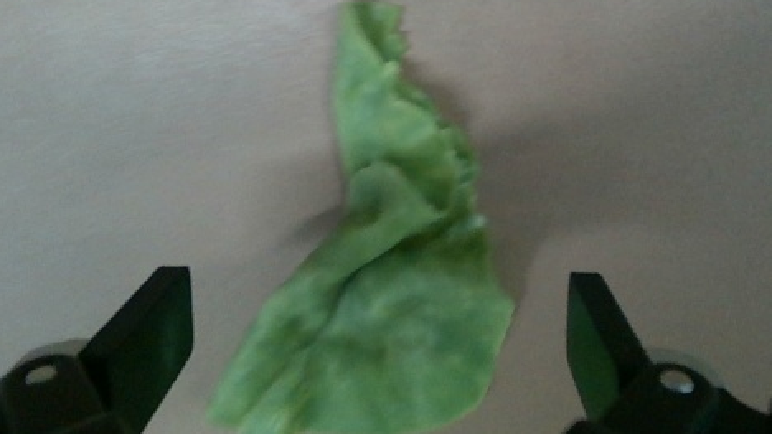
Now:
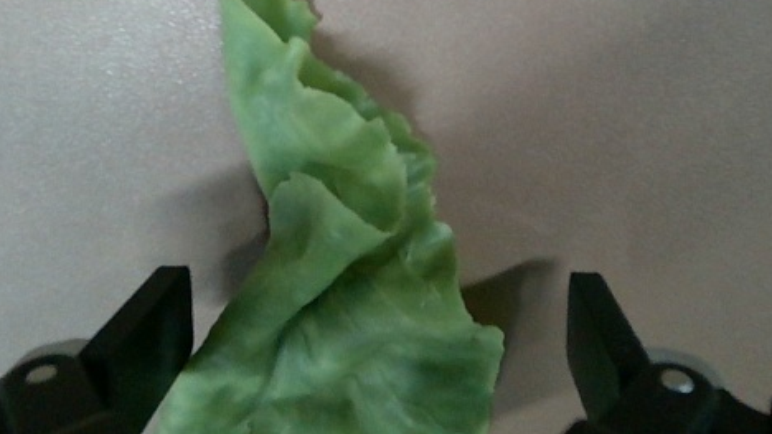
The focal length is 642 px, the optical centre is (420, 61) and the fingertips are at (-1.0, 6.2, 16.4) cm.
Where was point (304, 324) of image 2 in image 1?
[365, 277]
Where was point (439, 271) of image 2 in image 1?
[474, 249]
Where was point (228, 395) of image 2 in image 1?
[300, 323]
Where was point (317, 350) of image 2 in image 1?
[371, 300]
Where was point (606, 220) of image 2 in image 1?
[618, 221]
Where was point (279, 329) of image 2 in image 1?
[346, 277]
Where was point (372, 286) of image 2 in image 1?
[421, 254]
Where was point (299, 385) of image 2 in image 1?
[352, 326]
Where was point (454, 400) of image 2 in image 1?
[470, 351]
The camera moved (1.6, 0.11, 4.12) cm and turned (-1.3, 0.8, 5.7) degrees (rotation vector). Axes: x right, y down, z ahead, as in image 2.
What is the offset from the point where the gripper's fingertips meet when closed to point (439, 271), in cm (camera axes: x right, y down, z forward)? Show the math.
Same point in image 1: (474, 249)
Lens distortion: small
Corrected for the turn = (474, 249) rotated by (1.3, -0.8, -5.7) degrees = (482, 227)
Shift in y = 227 - 271 = -44 px
Pixels from centre = 227 - 61 = 166 px
Depth = (focal length · move down - pixels from centre · move ahead) / shift = (642 · 0.11 - 166 · 4.12) / (-44) = (70.62 - 683.92) / (-44) = -613.3 / (-44) = 13.9 cm
Right of the camera = (x - centre x) · depth / focal length = (439 - 420) · 13.9 / 642 = 0.4 cm
Down from the camera = (y - centre y) · depth / focal length = (271 - 61) · 13.9 / 642 = 4.5 cm
From the fingertips = (right, down, depth) - fingertips = (0.4, 4.5, 13.9) - (-1.0, 6.2, 16.4) = (1.4, -1.7, -2.5) cm
Between the fingers? no
